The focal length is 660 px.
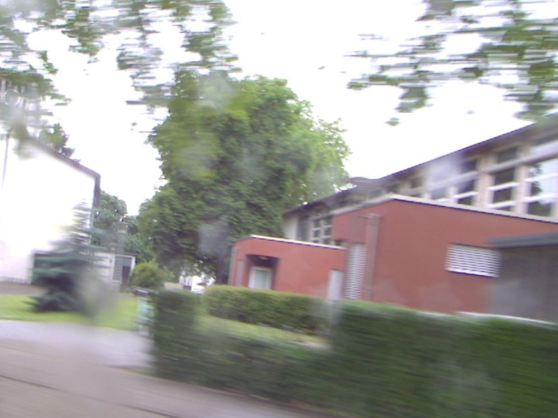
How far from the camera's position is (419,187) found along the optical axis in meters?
36.2

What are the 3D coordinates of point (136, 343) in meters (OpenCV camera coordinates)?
(-3.19, 2.88, 14.24)

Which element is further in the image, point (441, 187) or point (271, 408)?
point (441, 187)

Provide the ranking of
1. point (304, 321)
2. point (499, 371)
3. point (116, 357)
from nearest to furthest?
point (499, 371), point (116, 357), point (304, 321)

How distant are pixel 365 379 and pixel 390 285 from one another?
9275 millimetres

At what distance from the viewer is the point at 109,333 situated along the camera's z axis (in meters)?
15.8

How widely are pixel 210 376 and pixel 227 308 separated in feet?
47.9

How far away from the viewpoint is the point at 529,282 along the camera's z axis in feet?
41.3

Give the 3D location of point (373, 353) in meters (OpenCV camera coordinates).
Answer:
(1.25, 1.88, 8.97)

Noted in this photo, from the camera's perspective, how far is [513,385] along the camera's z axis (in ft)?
27.3

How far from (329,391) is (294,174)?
32.0 meters

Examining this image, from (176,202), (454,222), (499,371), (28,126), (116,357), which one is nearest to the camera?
(499,371)

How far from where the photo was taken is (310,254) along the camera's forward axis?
33.9 m

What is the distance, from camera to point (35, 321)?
1654 centimetres

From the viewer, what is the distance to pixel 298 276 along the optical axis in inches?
1324

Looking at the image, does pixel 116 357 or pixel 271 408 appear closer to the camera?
pixel 271 408

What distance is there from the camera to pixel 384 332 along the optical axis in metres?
8.94

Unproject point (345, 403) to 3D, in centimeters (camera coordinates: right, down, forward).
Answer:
(91, 256, 904)

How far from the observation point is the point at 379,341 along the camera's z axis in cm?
894

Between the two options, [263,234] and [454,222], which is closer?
[454,222]

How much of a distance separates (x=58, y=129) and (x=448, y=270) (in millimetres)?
10976

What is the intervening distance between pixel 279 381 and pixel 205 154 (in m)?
3.41

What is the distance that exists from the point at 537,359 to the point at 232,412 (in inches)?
146
